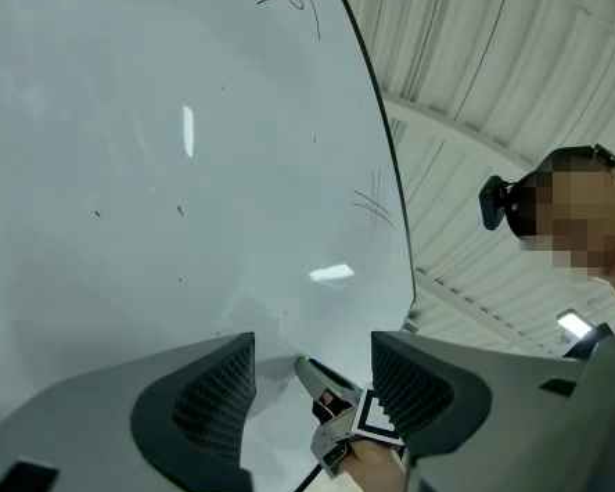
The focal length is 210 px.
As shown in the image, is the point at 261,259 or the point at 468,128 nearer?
the point at 261,259

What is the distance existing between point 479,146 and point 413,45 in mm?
841

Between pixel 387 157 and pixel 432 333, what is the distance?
151.74 inches

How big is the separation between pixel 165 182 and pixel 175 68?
11.3 cm

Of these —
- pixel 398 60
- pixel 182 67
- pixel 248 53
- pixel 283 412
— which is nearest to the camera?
pixel 182 67

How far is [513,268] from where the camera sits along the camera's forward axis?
157.7cm

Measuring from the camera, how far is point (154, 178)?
0.160m

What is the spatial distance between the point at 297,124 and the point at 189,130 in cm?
14.6

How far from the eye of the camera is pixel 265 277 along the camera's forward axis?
0.875 feet

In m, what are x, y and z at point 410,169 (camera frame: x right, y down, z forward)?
(0.921, -0.678, 1.661)

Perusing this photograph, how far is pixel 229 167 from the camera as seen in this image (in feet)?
0.683

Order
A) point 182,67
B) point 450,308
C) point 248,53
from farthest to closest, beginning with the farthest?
point 450,308 → point 248,53 → point 182,67

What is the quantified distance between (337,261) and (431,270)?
2498mm

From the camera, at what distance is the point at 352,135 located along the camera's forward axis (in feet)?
1.146

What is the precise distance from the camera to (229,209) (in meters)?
0.218

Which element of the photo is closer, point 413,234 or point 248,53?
point 248,53

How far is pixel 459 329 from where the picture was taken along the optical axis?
8.812 feet

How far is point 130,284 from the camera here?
0.519 feet

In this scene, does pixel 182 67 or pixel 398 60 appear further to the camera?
pixel 398 60

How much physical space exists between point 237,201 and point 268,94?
0.139 m

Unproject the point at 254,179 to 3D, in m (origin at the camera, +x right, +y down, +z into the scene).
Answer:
(-0.062, -0.076, 0.232)

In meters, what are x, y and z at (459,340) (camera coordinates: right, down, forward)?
(2.517, 1.642, 2.885)

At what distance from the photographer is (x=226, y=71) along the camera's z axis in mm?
178
